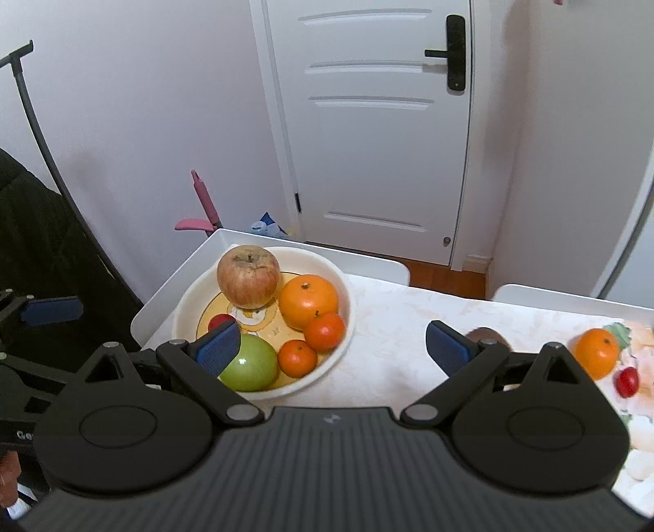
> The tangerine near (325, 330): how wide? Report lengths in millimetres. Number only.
39
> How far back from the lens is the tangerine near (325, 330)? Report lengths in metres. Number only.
0.261
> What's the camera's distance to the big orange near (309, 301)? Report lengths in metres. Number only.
0.292
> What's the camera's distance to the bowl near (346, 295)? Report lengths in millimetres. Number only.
317
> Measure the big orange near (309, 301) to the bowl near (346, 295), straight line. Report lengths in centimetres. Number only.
4.5
